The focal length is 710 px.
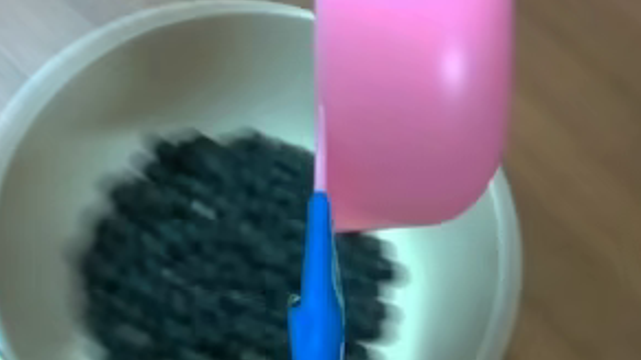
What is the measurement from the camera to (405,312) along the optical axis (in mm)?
277

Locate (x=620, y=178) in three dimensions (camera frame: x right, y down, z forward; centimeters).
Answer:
(15.6, 0.0, 37.1)

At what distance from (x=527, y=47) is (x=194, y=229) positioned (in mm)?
230

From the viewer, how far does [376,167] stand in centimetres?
13.0

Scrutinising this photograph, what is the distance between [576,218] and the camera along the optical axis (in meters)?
0.358

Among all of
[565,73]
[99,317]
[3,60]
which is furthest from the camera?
[565,73]

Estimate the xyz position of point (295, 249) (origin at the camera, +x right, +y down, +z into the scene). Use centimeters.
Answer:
(-0.9, 2.7, 26.7)

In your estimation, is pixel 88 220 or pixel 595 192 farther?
pixel 595 192

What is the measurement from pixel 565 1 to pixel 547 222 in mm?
141

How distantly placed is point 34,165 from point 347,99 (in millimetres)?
152

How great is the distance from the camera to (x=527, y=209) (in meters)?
0.356

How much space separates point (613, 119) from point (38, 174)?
29.3 cm

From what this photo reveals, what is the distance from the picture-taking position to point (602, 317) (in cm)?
33.6

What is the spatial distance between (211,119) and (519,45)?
7.67 inches

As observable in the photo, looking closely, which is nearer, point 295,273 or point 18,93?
point 295,273

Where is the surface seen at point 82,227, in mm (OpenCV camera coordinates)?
(-88, 18, 265)

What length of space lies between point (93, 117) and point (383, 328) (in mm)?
134

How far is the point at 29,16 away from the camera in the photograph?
36.5cm

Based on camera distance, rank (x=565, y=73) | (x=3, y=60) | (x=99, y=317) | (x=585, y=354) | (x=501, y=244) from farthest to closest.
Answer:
(x=565, y=73) → (x=3, y=60) → (x=585, y=354) → (x=99, y=317) → (x=501, y=244)

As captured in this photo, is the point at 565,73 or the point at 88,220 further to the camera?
the point at 565,73

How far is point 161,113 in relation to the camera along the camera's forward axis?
281 millimetres

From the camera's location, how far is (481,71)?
12.5 centimetres

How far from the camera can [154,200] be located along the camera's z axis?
0.268m
